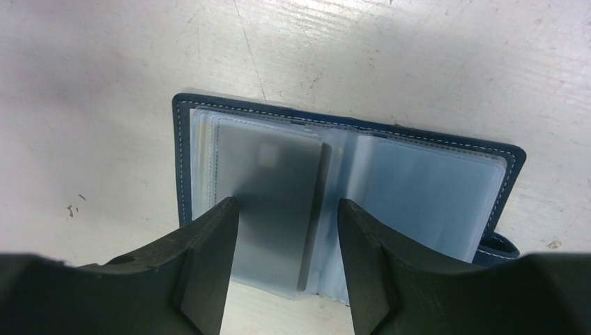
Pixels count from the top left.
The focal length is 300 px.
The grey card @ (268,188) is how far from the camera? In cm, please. 14.6 centimeters.
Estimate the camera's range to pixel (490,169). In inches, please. 4.8 inches.
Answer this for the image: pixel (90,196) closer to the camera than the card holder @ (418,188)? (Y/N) N.
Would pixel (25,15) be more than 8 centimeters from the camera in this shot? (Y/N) Y.
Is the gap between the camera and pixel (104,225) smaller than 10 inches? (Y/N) Y.
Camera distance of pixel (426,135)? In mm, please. 134 millimeters.
